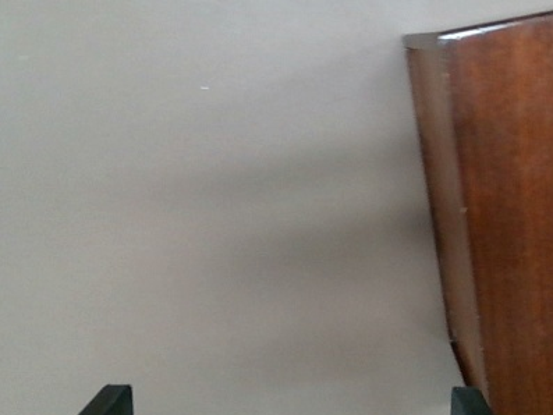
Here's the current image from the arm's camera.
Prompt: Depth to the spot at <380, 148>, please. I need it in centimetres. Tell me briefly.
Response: The depth is 54.0 cm.

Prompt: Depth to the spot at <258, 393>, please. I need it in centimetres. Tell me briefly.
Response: The depth is 63.9 cm.

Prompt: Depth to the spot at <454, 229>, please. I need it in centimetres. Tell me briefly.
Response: The depth is 39.5 cm.

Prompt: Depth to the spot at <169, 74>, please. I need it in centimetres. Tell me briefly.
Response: The depth is 54.3 cm.

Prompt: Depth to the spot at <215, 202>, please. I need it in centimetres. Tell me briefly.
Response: The depth is 57.6 cm.

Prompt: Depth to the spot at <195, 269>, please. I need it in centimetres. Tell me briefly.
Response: The depth is 60.1 cm.

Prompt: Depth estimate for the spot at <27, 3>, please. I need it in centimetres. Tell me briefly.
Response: Close to 53.8 cm.

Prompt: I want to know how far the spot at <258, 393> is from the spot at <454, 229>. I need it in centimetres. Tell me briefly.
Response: They're about 35.2 cm apart.

